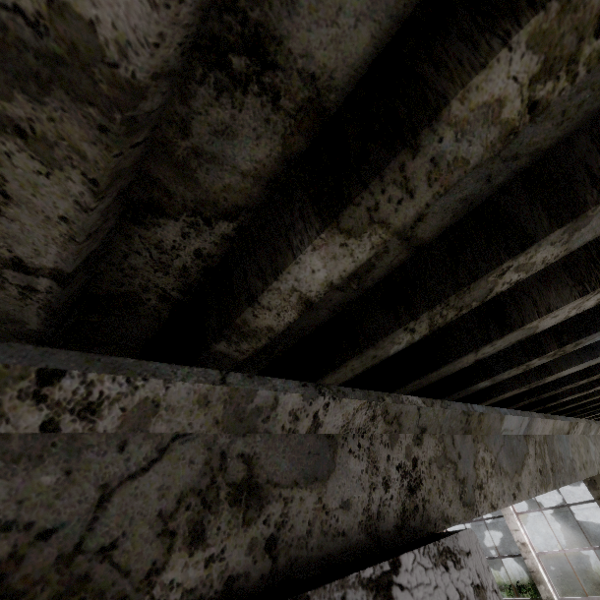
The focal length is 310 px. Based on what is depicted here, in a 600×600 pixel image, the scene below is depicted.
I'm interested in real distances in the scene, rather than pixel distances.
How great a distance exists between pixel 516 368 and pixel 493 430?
374mm

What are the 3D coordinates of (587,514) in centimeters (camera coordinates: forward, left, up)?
(1360, -1228, -919)

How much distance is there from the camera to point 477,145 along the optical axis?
54 cm

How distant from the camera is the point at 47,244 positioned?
535mm

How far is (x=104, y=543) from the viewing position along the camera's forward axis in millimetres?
510

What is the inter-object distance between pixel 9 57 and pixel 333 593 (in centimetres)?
97

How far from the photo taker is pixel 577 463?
7.89 feet

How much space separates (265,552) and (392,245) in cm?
85

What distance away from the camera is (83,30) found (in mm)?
335

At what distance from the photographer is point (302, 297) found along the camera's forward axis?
2.63 feet

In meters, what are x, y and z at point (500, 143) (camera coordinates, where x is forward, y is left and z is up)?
(0.55, -0.35, 0.27)

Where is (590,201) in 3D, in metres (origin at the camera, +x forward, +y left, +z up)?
(0.74, -0.68, 0.23)

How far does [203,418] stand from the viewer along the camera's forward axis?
0.64m

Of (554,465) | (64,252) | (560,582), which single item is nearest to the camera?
(64,252)

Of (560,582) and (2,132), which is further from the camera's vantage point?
(560,582)

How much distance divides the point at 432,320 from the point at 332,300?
337 mm

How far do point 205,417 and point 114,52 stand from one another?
1.96ft

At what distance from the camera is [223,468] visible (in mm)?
663

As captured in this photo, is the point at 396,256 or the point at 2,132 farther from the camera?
the point at 396,256

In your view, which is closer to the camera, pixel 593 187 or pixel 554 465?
pixel 593 187

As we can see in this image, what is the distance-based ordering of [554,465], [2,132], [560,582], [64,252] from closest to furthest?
[2,132]
[64,252]
[554,465]
[560,582]

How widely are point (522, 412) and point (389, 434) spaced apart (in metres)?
1.22

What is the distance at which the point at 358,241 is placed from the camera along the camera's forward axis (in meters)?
0.68
